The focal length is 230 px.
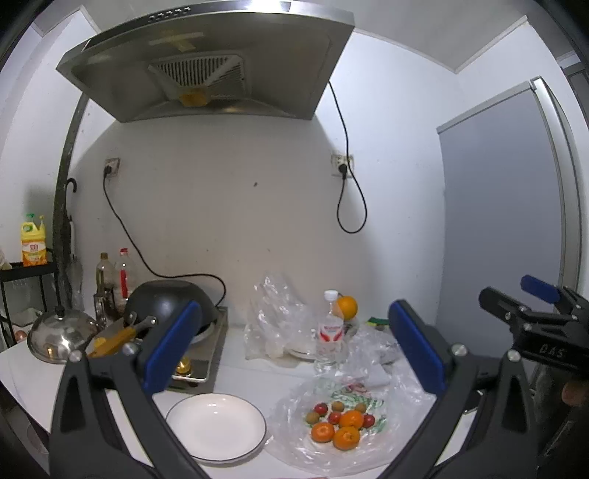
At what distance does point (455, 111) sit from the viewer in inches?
37.12

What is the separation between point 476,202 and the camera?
53.4 centimetres

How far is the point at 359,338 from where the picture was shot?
467mm

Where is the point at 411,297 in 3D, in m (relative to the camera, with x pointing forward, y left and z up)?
(0.886, -0.529, -0.265)

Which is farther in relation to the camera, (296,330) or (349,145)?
(349,145)

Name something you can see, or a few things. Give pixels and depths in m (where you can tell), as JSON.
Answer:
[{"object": "black wok", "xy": [169, 301], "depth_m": 0.519}, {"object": "steel lid", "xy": [61, 336]}, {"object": "big orange", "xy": [346, 307]}, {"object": "empty white plate", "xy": [217, 425], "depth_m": 0.283}, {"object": "flat clear plastic bag", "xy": [401, 439]}, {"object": "water bottle", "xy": [330, 331]}]

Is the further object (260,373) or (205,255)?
(205,255)

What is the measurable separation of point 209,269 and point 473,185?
3.166ft

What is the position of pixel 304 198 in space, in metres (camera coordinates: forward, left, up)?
(0.827, -0.046, 0.147)

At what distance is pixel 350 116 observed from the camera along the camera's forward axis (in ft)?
2.795

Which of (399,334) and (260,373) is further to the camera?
(260,373)

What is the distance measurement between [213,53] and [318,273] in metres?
0.839

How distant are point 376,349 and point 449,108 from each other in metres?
1.355

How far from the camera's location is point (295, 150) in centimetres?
82.3

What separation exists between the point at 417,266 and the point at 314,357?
0.630 m

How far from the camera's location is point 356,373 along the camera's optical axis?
0.397 m

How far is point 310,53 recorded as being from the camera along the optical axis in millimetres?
447

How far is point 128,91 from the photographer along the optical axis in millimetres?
540
